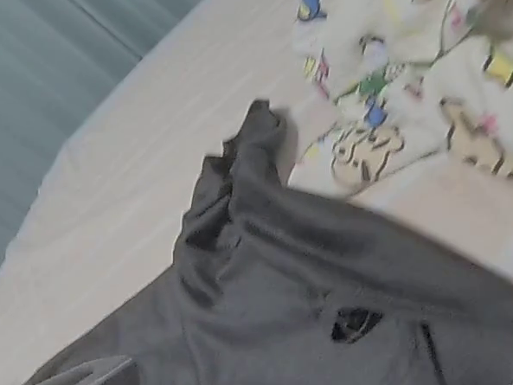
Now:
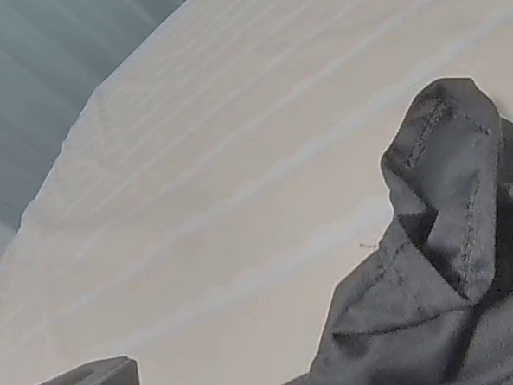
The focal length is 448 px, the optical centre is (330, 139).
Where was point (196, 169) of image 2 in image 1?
[140, 178]
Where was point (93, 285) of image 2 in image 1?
[70, 267]
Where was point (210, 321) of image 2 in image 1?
[141, 253]
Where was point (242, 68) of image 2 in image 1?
[173, 110]
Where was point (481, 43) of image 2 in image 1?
[288, 78]
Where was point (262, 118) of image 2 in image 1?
[180, 139]
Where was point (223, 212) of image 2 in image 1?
[153, 196]
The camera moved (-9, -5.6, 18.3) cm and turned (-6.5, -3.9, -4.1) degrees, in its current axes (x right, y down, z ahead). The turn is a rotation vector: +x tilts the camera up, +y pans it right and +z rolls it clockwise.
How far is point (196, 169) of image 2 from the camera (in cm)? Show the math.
In image 1: (140, 178)
Lens distortion: too large to triangulate
Depth ≈ 38.9 cm
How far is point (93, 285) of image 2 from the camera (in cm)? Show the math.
In image 1: (70, 267)
Lens distortion: too large to triangulate
Depth ≈ 38.7 cm
